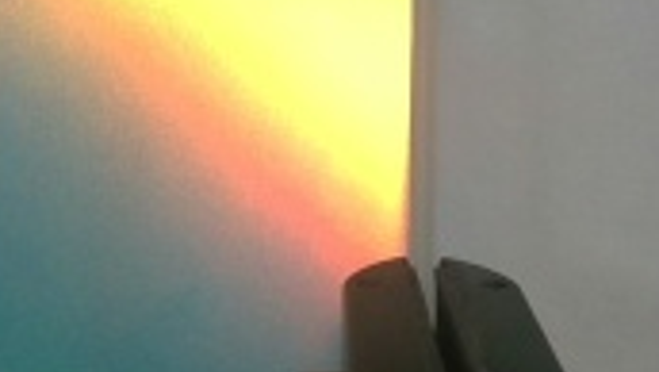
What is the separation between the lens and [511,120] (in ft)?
0.444

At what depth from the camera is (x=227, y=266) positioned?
4.62 inches

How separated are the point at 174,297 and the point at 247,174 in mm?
20

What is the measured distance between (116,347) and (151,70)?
43mm

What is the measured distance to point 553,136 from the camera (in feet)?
0.437

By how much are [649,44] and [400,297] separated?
6.9 centimetres

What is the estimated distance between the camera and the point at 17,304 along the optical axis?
4.84 inches

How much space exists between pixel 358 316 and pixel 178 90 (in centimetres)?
5.4

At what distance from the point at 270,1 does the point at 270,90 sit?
15 millimetres

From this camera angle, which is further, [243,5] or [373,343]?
[243,5]

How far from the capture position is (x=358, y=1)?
0.419 feet

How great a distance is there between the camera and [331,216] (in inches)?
4.58

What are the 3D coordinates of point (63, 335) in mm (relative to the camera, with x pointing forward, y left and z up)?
(120, 39, -22)

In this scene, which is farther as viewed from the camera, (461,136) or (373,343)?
(461,136)

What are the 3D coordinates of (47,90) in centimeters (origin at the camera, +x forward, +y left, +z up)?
(13.5, 4.4, 1.5)

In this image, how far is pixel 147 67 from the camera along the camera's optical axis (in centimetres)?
13.2

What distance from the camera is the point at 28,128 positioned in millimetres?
134

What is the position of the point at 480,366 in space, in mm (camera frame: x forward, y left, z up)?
(78, -14, -17)

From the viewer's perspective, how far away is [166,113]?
12.8 cm

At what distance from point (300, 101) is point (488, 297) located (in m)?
0.045
